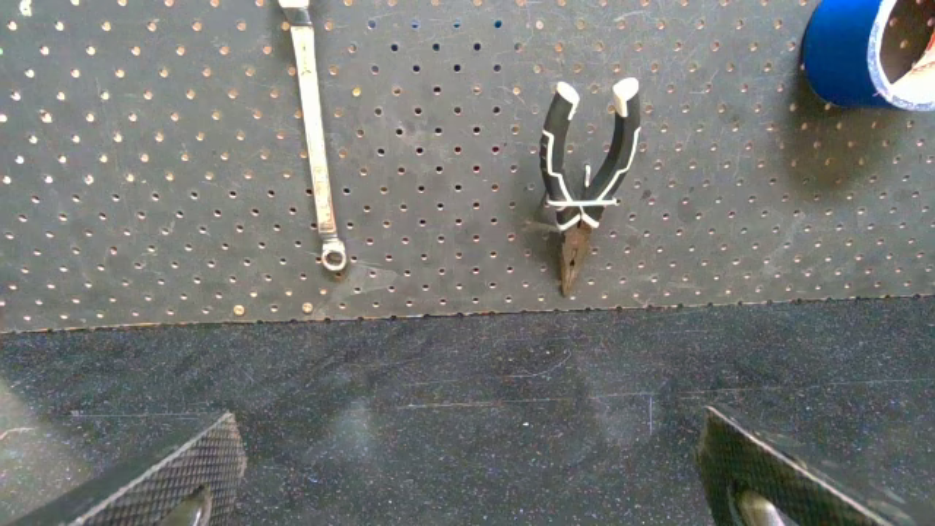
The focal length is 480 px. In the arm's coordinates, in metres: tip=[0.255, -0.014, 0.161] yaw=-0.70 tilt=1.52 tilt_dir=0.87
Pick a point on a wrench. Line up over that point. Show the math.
Wrench: pixel (323, 216)
Spot straight below the gripper: below the image
Gap right in the image ≈ -0.107 m
Gap up in the image ≈ 0.229 m
Image right, in the arm's axes = (cos(yaw), sin(yaw)) = (cos(-0.70), sin(-0.70)) = (0.765, -0.644)
Image up, in the arm's axes = (-sin(yaw), cos(yaw)) = (0.644, 0.765)
Move = gap right * image right + gap up * image up = -0.107 * (0.765, -0.644) + 0.229 * (0.644, 0.765) = (0.066, 0.244) m
New position = tip + move = (0.255, -0.014) + (0.066, 0.244) = (0.321, 0.230) m
Length of the move = sqrt(0.066^2 + 0.244^2) = 0.253 m
Lined up to begin with (within 0.02 m)? 0.253 >= 0.02, so no
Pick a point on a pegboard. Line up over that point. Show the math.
Pegboard: pixel (775, 211)
Spot straight below the gripper: below the image
Gap right in the image ≈ 0.224 m
Gap up in the image ≈ 0.279 m
Image right, in the arm's axes = (cos(yaw), sin(yaw)) = (cos(-0.70), sin(-0.70)) = (0.765, -0.644)
Image up, in the arm's axes = (-sin(yaw), cos(yaw)) = (0.644, 0.765)
Move = gap right * image right + gap up * image up = 0.224 * (0.765, -0.644) + 0.279 * (0.644, 0.765) = (0.351, 0.069) m
New position = tip + move = (0.255, -0.014) + (0.351, 0.069) = (0.606, 0.055) m
Length of the move = sqrt(0.351^2 + 0.069^2) = 0.358 m
Lined up to begin with (within 0.02 m)? 0.358 >= 0.02, so no
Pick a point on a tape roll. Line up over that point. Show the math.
Tape roll: pixel (868, 48)
Spot straight below the gripper: below the image
Gap right in the image ≈ 0.215 m
Gap up in the image ≈ 0.237 m
Image right, in the arm's axes = (cos(yaw), sin(yaw)) = (cos(-0.70), sin(-0.70)) = (0.765, -0.644)
Image up, in the arm's axes = (-sin(yaw), cos(yaw)) = (0.644, 0.765)
Move = gap right * image right + gap up * image up = 0.215 * (0.765, -0.644) + 0.237 * (0.644, 0.765) = (0.317, 0.043) m
New position = tip + move = (0.255, -0.014) + (0.317, 0.043) = (0.572, 0.029) m
Length of the move = sqrt(0.317^2 + 0.043^2) = 0.320 m
Lined up to begin with (within 0.02 m)? 0.320 >= 0.02, so no
